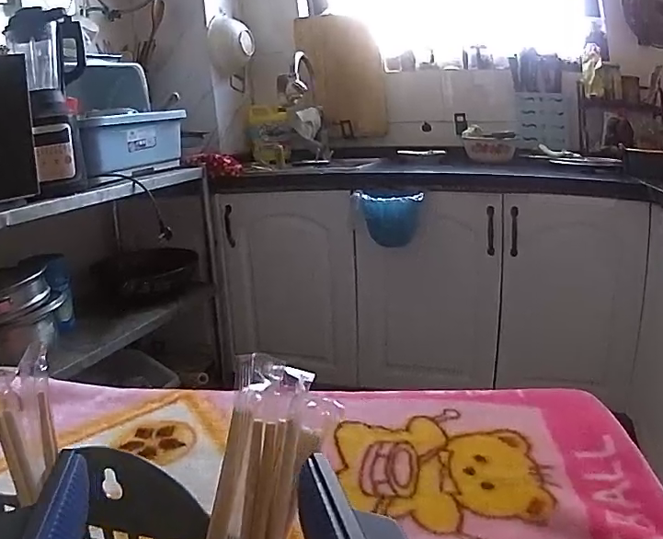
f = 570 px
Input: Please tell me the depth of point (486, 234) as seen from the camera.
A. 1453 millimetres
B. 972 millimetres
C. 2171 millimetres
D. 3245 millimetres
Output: A
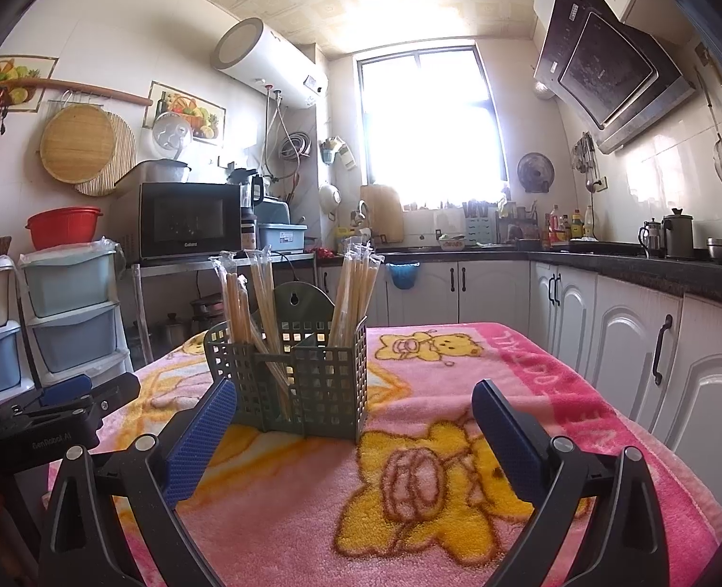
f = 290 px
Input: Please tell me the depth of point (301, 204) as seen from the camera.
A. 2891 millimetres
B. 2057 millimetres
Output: B
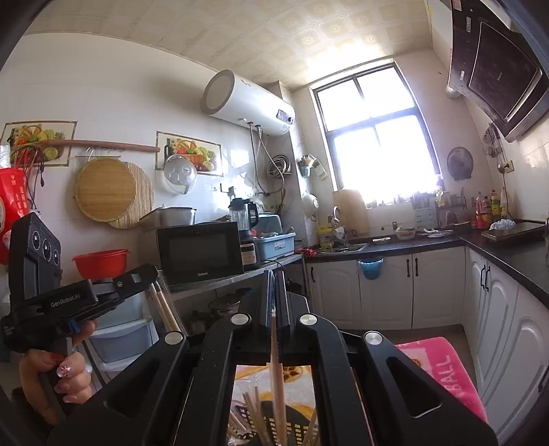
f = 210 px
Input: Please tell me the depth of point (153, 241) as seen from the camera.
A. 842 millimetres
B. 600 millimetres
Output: A
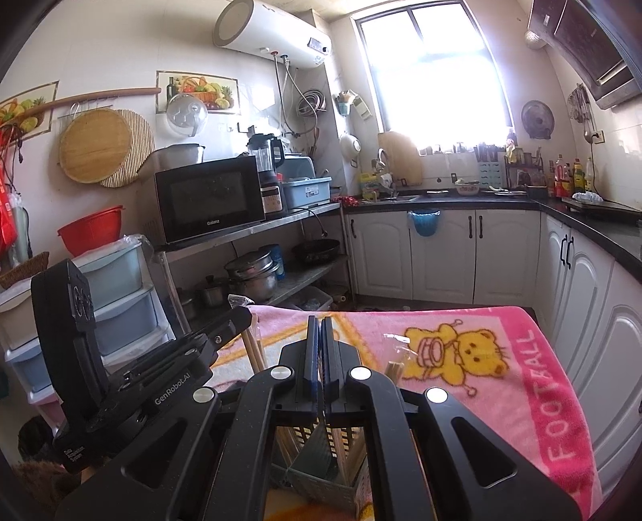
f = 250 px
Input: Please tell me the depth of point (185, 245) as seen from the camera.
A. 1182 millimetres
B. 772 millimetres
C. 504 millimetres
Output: B
